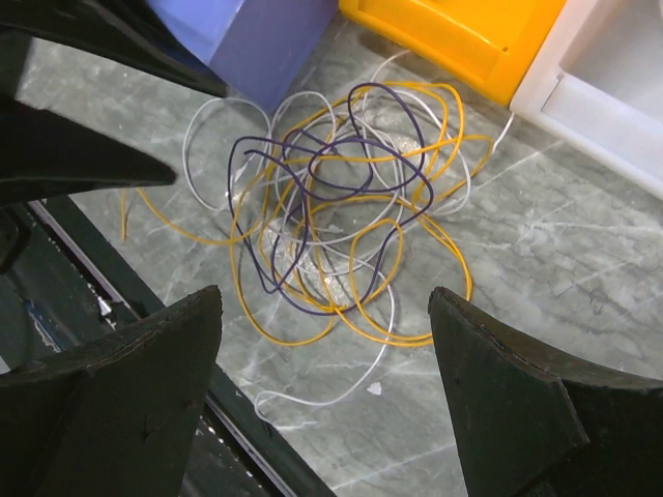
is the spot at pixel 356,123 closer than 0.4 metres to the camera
Yes
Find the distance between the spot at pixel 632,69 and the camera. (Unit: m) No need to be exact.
0.22
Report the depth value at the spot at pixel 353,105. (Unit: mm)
273
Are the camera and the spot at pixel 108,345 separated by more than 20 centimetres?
No
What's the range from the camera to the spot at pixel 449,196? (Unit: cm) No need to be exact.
25
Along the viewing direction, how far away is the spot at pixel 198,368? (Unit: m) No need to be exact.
0.12
